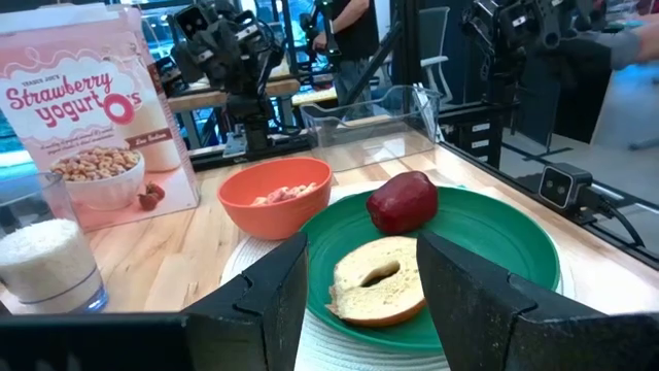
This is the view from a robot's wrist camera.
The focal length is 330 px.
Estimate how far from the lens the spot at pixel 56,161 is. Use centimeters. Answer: around 49.3 centimeters
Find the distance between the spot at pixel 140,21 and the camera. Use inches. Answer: around 18.9 inches
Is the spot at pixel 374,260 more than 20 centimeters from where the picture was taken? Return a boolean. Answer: true
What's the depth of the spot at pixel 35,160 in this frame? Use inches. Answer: around 19.1 inches
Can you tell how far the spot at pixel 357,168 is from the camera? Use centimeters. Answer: around 64.0 centimeters
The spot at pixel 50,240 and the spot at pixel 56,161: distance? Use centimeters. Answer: around 24.5 centimeters
